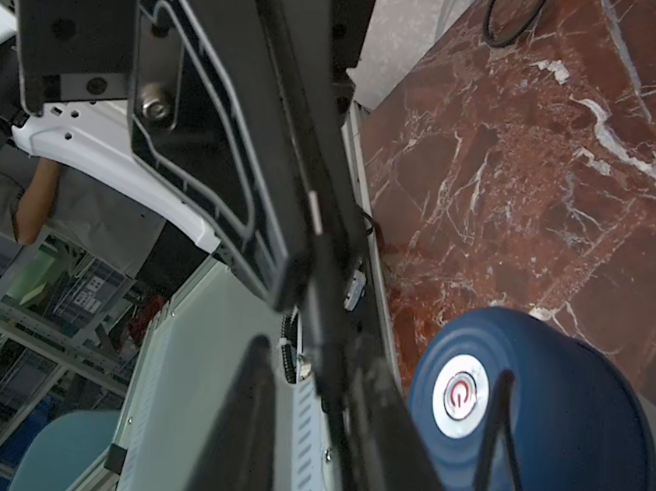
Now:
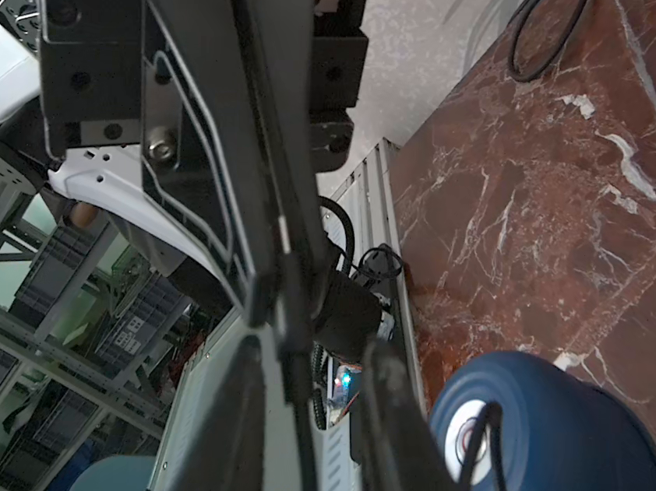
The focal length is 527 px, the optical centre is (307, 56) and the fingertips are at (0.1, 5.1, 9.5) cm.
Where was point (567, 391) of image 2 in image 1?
[554, 346]
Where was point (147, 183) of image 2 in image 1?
[138, 143]
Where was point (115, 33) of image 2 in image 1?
out of view
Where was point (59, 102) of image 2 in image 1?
[38, 52]
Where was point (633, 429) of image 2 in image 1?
[615, 380]
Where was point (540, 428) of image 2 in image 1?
[530, 381]
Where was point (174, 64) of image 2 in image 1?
[180, 14]
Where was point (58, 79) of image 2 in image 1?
[38, 27]
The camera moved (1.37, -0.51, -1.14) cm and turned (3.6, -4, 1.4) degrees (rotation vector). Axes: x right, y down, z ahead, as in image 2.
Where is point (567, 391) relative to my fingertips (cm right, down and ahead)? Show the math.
Same point in image 1: (554, 346)
Lens distortion: small
With the camera's turn undone = (554, 346) rotated by (-3.6, 4, -1.4) degrees = (619, 396)
Parallax in x = 619 - 567 = 52 px
Pixels from centre = 619 - 307 = 312 px
Depth = (focal length * move right - pixels from centre * move ahead) / parallax = (527 * 1.37 - 312 * (-1.14)) / 52 = (721.99 - (-355.68)) / 52 = 1077.67 / 52 = 20.7 cm
Right of the camera: about 10.3 cm
Down from the camera: about 12.3 cm
From the fingertips = (right, down, depth) - fingertips = (10.3, 12.3, 20.7) - (0.1, 5.1, 9.5) = (10.2, 7.2, 11.2) cm
Is that point where the fingertips would close? no
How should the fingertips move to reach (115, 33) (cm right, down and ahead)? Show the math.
Same point in image 1: out of view, so can't triangulate
Depth by eye: about 14.2 cm
Right of the camera = (x - centre x) * depth / focal length = (115 - 307) * 14.2 / 527 = -5.2 cm
Down from the camera = (y - centre y) * depth / focal length = (33 - 56) * 14.2 / 527 = -0.6 cm
From the fingertips = (right, down, depth) - fingertips = (-5.2, -0.6, 14.2) - (0.1, 5.1, 9.5) = (-5.3, -5.7, 4.7) cm
Is that point where the fingertips would close? no
